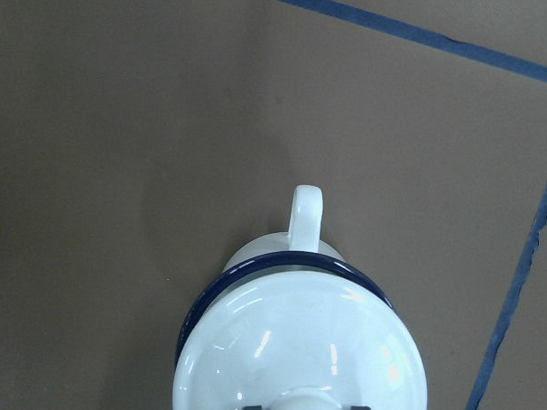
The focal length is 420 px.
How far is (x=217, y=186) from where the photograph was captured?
0.948ft

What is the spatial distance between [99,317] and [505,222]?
29.3 cm

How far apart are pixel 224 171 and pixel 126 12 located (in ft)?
0.401

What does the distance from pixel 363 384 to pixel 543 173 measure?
21.1 centimetres

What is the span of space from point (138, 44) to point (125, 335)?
20.2 cm

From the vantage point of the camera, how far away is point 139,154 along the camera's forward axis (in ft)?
0.940

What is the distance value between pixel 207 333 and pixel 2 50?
0.245 m

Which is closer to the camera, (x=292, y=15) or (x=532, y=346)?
(x=292, y=15)

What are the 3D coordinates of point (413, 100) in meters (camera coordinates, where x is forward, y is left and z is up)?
(0.281, -0.094, 0.070)

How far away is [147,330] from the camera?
0.983ft

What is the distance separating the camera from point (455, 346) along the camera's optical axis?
0.987 ft

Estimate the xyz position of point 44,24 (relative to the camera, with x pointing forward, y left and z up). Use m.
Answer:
(0.279, 0.152, 0.120)

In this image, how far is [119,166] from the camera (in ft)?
0.943

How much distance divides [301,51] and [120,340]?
238 mm

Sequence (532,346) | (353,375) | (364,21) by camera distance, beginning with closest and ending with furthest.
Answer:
(353,375)
(364,21)
(532,346)

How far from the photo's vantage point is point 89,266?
29.5 cm

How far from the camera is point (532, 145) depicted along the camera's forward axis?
28.3cm

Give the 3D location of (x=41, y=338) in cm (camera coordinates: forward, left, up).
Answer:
(30.1, 16.6, -9.6)

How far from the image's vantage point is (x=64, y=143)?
0.286 m

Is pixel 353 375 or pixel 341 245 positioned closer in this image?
pixel 353 375

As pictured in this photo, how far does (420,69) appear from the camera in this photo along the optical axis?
0.279 metres

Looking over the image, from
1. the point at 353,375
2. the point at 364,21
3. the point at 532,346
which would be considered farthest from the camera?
the point at 532,346
